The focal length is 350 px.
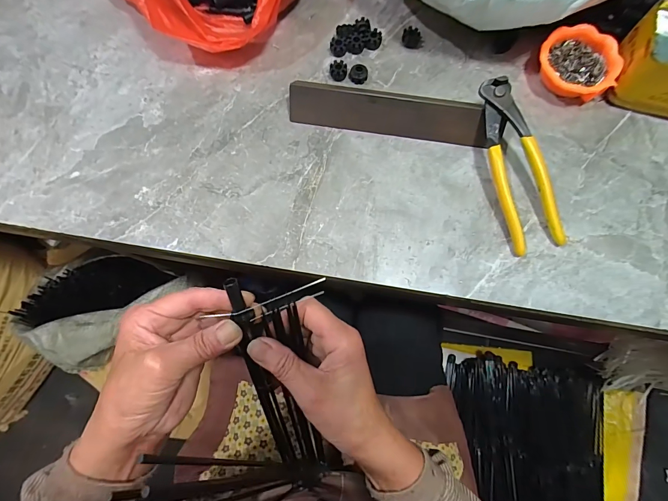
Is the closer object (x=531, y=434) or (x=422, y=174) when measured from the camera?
(x=422, y=174)

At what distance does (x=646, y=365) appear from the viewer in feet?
2.700

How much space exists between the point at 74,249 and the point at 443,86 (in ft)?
2.571

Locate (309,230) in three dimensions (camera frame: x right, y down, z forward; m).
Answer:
(-0.024, -0.019, 0.346)

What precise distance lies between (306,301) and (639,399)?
118.0 cm

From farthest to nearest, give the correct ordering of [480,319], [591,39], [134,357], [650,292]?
[480,319]
[591,39]
[650,292]
[134,357]

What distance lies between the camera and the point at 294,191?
0.356 meters

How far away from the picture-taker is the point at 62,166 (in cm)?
37.0

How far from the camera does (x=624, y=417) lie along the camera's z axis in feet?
3.285

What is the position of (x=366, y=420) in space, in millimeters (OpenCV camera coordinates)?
(24, 126, 262)

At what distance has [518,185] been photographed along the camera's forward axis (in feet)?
1.168

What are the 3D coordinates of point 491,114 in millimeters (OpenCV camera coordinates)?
(152, -132, 341)

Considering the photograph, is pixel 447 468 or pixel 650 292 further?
pixel 650 292

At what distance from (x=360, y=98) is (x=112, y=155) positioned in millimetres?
268

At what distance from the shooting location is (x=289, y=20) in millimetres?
412

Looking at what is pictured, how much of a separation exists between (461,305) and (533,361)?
262mm

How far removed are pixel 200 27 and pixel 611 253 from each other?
48.0 centimetres

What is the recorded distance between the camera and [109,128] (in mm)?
381

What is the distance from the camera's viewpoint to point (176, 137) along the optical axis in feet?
1.228

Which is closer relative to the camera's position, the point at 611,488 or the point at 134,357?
the point at 134,357

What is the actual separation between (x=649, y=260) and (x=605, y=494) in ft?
3.390

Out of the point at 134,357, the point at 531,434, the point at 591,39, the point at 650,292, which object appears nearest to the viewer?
the point at 134,357

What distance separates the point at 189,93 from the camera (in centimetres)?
38.7
